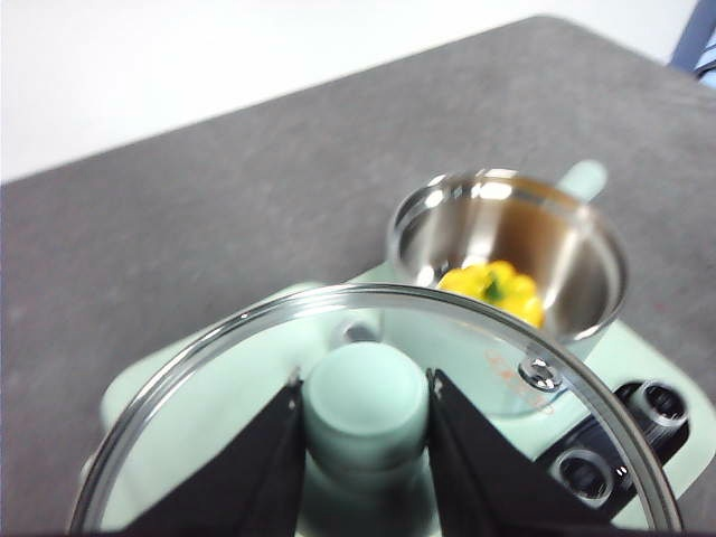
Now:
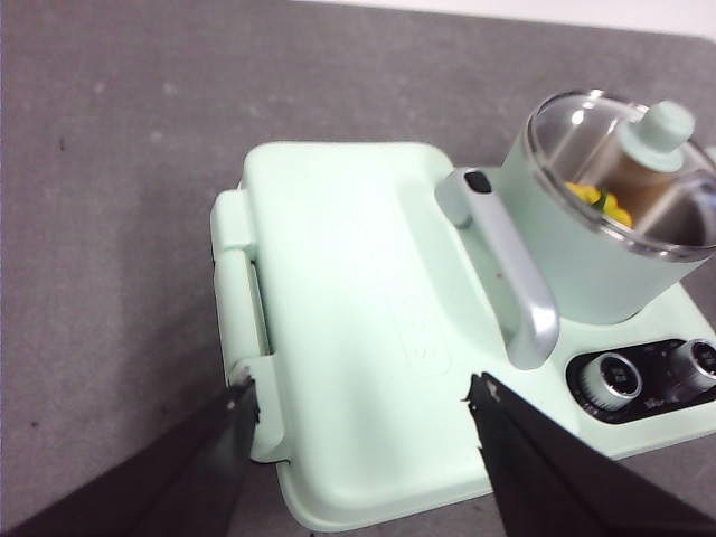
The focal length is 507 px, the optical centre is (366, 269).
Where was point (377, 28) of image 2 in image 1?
[223, 140]
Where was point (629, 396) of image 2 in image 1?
[603, 497]
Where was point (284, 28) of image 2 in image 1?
[125, 182]
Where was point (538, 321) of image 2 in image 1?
hidden
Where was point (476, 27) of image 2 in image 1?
[322, 97]
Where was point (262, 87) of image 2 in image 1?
[119, 263]
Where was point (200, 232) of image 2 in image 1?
hidden
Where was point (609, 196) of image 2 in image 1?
[501, 268]
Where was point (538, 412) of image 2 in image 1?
on the gripper
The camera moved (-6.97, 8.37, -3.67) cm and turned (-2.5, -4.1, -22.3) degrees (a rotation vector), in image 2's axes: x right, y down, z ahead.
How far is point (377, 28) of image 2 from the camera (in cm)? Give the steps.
Match in image 1: (223, 140)
Lens distortion: small
Without the rotation = (223, 140) rotated by (2.5, 4.1, 22.3) degrees = (322, 81)
Parallax in x = 322 − 377 = -55 px
Pixels from centre = 322 − 366 = -44 px
Depth = (focal length × move right − pixels from centre × move ahead) / parallax = (507 × (-6.97) − (-44) × (-3.67)) / (-55) = (-3533.79 − 161.48) / (-55) = -3695.27 / (-55) = 67.2 cm
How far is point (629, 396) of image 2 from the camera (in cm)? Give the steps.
Match in image 1: (603, 497)
Lens distortion: small
Without the rotation = (603, 497) rotated by (2.5, 4.1, 22.3) degrees = (539, 557)
Parallax in y = 557 − 396 = 161 px
Pixels from centre = 557 − 269 = 288 px
Depth = (focal length × move down − pixels from centre × move ahead) / parallax = (507 × 8.37 − 288 × (-3.67)) / 161 = (4243.59 − (-1056.96)) / 161 = 5300.55 / 161 = 32.9 cm
